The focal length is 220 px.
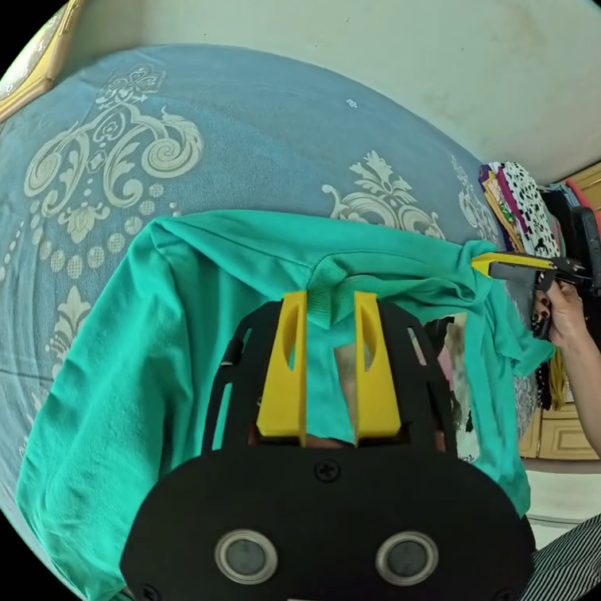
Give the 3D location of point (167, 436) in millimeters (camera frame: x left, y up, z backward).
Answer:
(156, -151, -203)

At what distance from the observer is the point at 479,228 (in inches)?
24.97

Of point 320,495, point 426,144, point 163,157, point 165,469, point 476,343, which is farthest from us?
point 426,144

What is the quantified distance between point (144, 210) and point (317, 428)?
0.382 metres

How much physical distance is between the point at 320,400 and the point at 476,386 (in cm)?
42.9

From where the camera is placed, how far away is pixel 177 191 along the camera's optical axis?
0.281 metres

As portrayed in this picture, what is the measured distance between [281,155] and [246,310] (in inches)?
11.17

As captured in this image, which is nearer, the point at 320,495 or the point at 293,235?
the point at 320,495

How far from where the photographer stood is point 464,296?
404 millimetres

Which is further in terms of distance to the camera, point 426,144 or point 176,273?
point 426,144

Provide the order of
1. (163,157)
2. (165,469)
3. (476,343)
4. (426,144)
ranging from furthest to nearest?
(426,144) > (476,343) > (163,157) > (165,469)

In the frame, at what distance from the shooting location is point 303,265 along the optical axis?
30.3 cm

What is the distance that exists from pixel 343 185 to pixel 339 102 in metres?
0.328

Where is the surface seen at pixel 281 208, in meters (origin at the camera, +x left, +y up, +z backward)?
(0.031, 0.143, -0.335)

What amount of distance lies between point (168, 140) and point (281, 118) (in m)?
0.227

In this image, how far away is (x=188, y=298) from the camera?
9.46 inches

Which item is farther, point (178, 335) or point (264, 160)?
point (264, 160)

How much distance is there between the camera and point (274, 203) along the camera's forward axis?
0.332 metres

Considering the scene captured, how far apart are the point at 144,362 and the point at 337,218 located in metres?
0.352

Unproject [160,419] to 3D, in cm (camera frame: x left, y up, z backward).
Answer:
(15.9, -12.8, -20.2)

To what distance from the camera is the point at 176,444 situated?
0.204 metres

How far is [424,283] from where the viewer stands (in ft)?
1.164

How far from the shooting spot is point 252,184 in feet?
1.065
